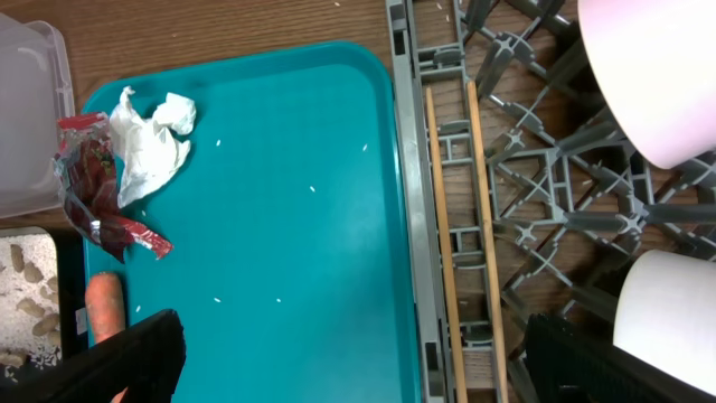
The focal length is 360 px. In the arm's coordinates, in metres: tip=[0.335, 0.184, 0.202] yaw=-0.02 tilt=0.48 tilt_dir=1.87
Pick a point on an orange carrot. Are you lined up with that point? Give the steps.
Orange carrot: at (103, 294)
Spot straight below the gripper: (397, 249)
Gap right in the picture ≈ -0.260 m
Gap up in the picture ≈ -0.045 m
Picture right, in the arm's axes = (cos(yaw), sin(yaw)) = (cos(-0.02), sin(-0.02)) = (1.000, -0.020)
Picture up, in the arm's axes = (-sin(yaw), cos(yaw)) = (0.020, 1.000)
Move = gap right × picture right + gap up × picture up = -0.260 × (1.000, -0.020) + (-0.045) × (0.020, 1.000) = (-0.261, -0.040) m
Target = tip + move = (0.335, 0.184) + (-0.261, -0.040) = (0.074, 0.144) m
Distance to move = √((-0.261)² + (-0.040)²) = 0.264 m
Lined up (within 0.02 m)? 0.264 ≥ 0.02, so no
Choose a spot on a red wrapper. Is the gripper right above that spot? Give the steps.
Red wrapper: at (85, 169)
Spot straight below the gripper: (397, 249)
Gap right in the picture ≈ -0.242 m
Gap up in the picture ≈ 0.063 m
Picture right, in the arm's axes = (cos(yaw), sin(yaw)) = (cos(-0.02), sin(-0.02)) = (1.000, -0.020)
Picture up, in the arm's axes = (-sin(yaw), cos(yaw)) = (0.020, 1.000)
Move = gap right × picture right + gap up × picture up = -0.242 × (1.000, -0.020) + 0.063 × (0.020, 1.000) = (-0.241, 0.068) m
Target = tip + move = (0.335, 0.184) + (-0.241, 0.068) = (0.094, 0.252) m
Distance to move = √((-0.241)² + 0.068²) = 0.250 m
Lined up (within 0.02 m)? 0.250 ≥ 0.02, so no
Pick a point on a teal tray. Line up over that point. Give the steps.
Teal tray: at (292, 251)
Spot straight below the gripper: (397, 249)
Gap right in the picture ≈ -0.090 m
Gap up in the picture ≈ -0.004 m
Picture right, in the arm's axes = (cos(yaw), sin(yaw)) = (cos(-0.02), sin(-0.02)) = (1.000, -0.020)
Picture up, in the arm's axes = (-sin(yaw), cos(yaw)) = (0.020, 1.000)
Move = gap right × picture right + gap up × picture up = -0.090 × (1.000, -0.020) + (-0.004) × (0.020, 1.000) = (-0.090, -0.002) m
Target = tip + move = (0.335, 0.184) + (-0.090, -0.002) = (0.245, 0.182) m
Distance to move = √((-0.090)² + (-0.002)²) = 0.090 m
Lined up to begin with (within 0.02 m)? 0.090 ≥ 0.02, so no
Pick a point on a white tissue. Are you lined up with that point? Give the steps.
White tissue: at (152, 155)
Spot straight below the gripper: (397, 249)
Gap right in the picture ≈ -0.210 m
Gap up in the picture ≈ 0.079 m
Picture right, in the arm's axes = (cos(yaw), sin(yaw)) = (cos(-0.02), sin(-0.02)) = (1.000, -0.020)
Picture up, in the arm's axes = (-sin(yaw), cos(yaw)) = (0.020, 1.000)
Move = gap right × picture right + gap up × picture up = -0.210 × (1.000, -0.020) + 0.079 × (0.020, 1.000) = (-0.208, 0.083) m
Target = tip + move = (0.335, 0.184) + (-0.208, 0.083) = (0.127, 0.267) m
Distance to move = √((-0.208)² + 0.083²) = 0.224 m
Lined up (within 0.02 m)? 0.224 ≥ 0.02, so no
